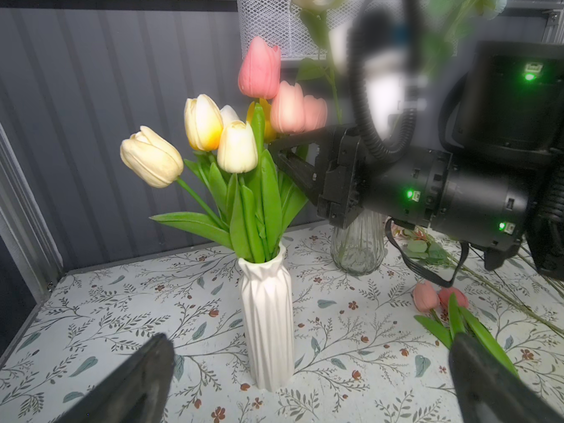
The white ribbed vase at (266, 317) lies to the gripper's left.
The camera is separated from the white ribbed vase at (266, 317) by 12 inches.
